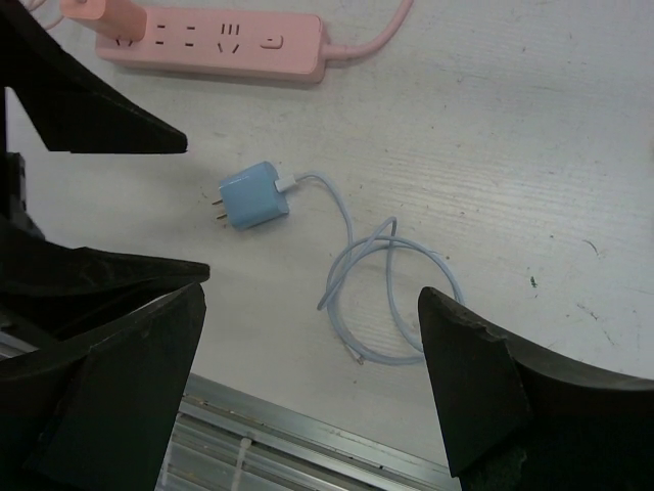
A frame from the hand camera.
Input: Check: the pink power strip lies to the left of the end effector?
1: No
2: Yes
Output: 2
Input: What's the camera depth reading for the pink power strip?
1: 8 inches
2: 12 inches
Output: 2
